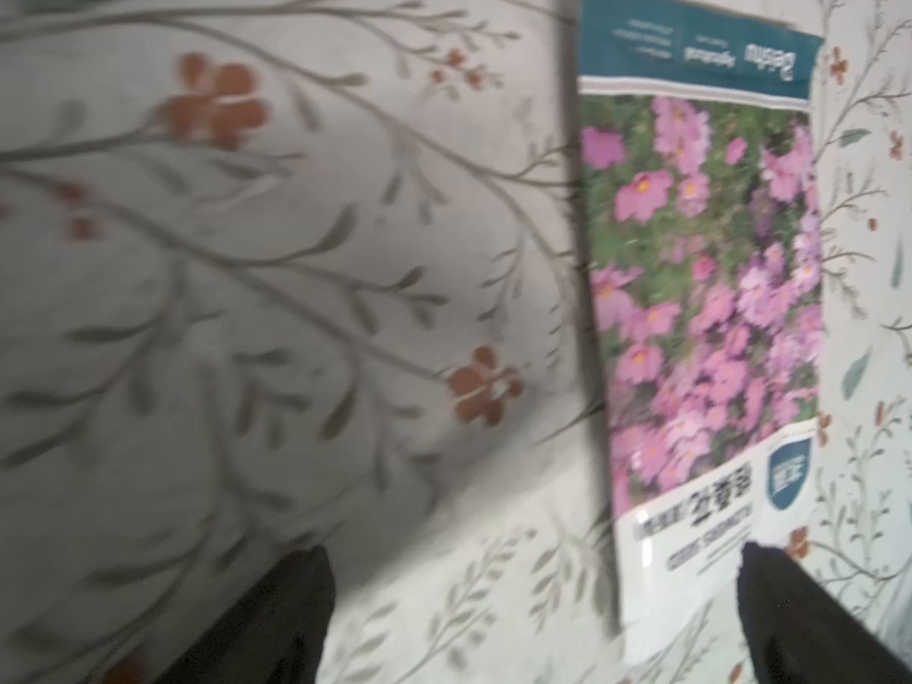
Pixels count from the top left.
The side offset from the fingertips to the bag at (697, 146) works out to 48 millimeters to the right.
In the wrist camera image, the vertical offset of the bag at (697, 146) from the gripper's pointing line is 57 millimeters up.
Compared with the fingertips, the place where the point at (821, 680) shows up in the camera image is lower.
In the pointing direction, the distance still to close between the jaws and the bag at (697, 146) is 82 millimeters.
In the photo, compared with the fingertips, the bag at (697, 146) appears higher.
